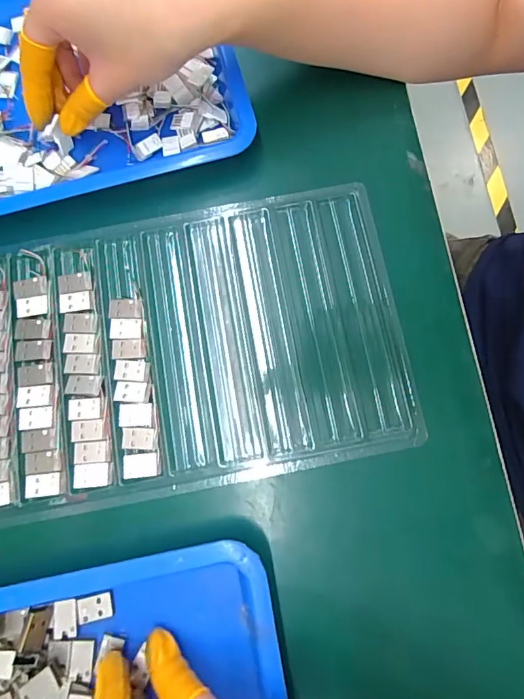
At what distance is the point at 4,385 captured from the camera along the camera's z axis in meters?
0.280

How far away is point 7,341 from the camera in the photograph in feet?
0.924

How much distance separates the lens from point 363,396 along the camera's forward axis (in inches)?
10.91

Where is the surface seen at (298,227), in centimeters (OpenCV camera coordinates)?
(2.4, -8.1, 28.5)

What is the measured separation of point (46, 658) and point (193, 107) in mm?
324

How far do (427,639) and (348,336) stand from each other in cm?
16.6

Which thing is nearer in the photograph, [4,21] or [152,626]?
[152,626]

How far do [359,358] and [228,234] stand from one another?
114 millimetres

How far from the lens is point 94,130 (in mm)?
290

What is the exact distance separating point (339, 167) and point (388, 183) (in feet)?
0.114

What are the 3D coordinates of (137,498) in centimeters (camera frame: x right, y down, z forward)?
(-7.0, 8.1, 27.8)

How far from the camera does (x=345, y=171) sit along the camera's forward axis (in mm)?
289

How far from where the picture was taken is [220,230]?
0.931 ft

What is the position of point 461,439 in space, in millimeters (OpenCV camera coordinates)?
(119, 50, 277)

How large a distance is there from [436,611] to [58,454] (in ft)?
0.743

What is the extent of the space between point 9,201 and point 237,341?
0.163m

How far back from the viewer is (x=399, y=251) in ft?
0.931

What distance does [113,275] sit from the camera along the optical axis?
28.4 centimetres

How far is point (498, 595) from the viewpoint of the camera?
0.267 m
